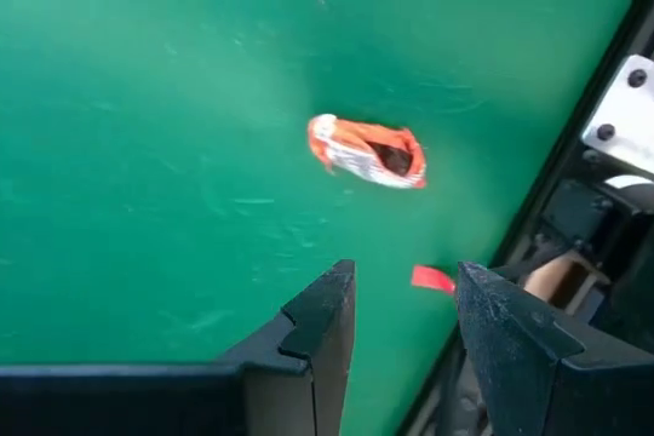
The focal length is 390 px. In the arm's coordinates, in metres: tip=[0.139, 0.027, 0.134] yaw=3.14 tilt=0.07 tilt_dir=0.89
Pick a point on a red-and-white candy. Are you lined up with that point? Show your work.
Red-and-white candy: at (365, 148)
Where the gripper would land: (408, 159)
Gap right in the image ≈ -0.024 m
Gap up in the image ≈ 0.008 m
Image right, in the arm's axes = (cos(yaw), sin(yaw)) = (cos(3.14), sin(3.14)) = (-1.000, 0.002)
Image up, in the arm's axes = (-sin(yaw), cos(yaw)) = (-0.002, -1.000)
Move = gap right × image right + gap up × image up = -0.024 × (-1.000, 0.002) + 0.008 × (-0.002, -1.000) = (0.024, -0.008) m
Goal = tip + move = (0.139, 0.027) + (0.024, -0.008) = (0.163, 0.019) m
Length of the move = √(0.024² + (-0.008)²) = 0.025 m
Lined up (within 0.02 m)? 0.025 ≥ 0.02, so no
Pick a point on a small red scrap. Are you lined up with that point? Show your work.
Small red scrap: at (434, 279)
Where the gripper would land: (408, 159)
Gap right in the image ≈ 0.021 m
Gap up in the image ≈ -0.089 m
Image right, in the arm's axes = (cos(yaw), sin(yaw)) = (cos(3.14), sin(3.14)) = (-1.000, 0.002)
Image up, in the arm's axes = (-sin(yaw), cos(yaw)) = (-0.002, -1.000)
Move = gap right × image right + gap up × image up = 0.021 × (-1.000, 0.002) + (-0.089) × (-0.002, -1.000) = (-0.021, 0.089) m
Goal = tip + move = (0.139, 0.027) + (-0.021, 0.089) = (0.118, 0.116) m
Length of the move = √((-0.021)² + 0.089²) = 0.091 m
Lined up (within 0.02 m)? 0.091 ≥ 0.02, so no
